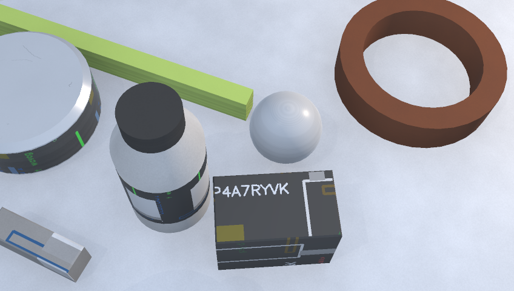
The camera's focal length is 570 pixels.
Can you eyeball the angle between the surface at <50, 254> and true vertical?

90 degrees.

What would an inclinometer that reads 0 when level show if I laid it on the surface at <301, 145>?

63 degrees.

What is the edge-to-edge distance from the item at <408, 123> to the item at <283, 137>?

2.8 centimetres.

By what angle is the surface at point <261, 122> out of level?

49 degrees.

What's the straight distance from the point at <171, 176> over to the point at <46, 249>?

8.7 centimetres.

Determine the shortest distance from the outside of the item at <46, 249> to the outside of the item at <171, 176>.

3.3 centimetres.

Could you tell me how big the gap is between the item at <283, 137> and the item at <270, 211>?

1.9 centimetres.

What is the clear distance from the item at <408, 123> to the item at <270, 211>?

6.0 centimetres.

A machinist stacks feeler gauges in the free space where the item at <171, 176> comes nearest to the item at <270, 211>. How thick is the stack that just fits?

0.5 centimetres.

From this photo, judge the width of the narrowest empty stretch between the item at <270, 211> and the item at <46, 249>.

7.0 centimetres.

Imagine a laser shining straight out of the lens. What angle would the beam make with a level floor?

62 degrees.

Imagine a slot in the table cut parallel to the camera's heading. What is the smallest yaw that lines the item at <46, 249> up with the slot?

68 degrees.

